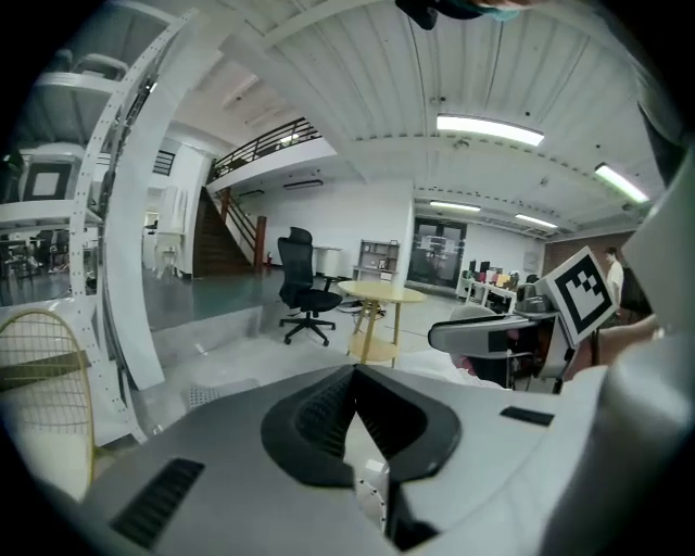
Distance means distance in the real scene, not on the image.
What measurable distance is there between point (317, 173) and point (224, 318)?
386.3cm

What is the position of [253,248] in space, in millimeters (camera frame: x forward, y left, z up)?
(3524, 2321, 863)

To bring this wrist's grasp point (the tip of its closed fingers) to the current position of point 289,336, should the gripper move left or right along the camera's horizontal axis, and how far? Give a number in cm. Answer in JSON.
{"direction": "left", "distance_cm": 60.8}

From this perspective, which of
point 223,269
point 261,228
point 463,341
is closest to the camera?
point 463,341

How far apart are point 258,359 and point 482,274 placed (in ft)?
14.792

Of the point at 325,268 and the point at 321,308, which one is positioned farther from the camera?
the point at 325,268

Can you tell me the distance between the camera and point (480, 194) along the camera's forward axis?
10.218 ft

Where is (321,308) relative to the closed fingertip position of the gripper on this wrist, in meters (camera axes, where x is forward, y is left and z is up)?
(1.365, 0.276, -0.171)

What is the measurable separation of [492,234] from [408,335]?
471.3 centimetres

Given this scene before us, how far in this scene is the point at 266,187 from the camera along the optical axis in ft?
14.237

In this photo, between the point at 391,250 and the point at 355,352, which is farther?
the point at 391,250

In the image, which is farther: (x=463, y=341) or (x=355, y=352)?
(x=355, y=352)

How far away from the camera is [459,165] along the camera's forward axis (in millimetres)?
2335

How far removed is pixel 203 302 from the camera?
136.4 centimetres

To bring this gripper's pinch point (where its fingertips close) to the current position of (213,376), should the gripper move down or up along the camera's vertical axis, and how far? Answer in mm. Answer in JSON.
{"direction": "down", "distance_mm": 595}

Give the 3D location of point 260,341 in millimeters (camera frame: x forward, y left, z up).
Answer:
(1449, 897, -561)

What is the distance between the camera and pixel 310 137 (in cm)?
293.7

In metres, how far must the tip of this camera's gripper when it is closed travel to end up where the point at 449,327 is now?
0.111

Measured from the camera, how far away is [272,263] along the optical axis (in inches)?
192.35

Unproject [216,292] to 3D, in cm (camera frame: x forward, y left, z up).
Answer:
(174.0, 170.2, -10.3)

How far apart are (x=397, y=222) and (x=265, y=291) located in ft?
9.701

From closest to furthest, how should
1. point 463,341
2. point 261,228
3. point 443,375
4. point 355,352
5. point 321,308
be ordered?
point 463,341 → point 443,375 → point 355,352 → point 321,308 → point 261,228

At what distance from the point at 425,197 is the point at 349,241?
2.321 meters

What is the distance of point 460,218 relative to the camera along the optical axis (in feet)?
14.258

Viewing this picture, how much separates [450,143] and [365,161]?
1697mm

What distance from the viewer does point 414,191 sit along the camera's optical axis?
151.33 inches

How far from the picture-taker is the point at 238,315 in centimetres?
136.8
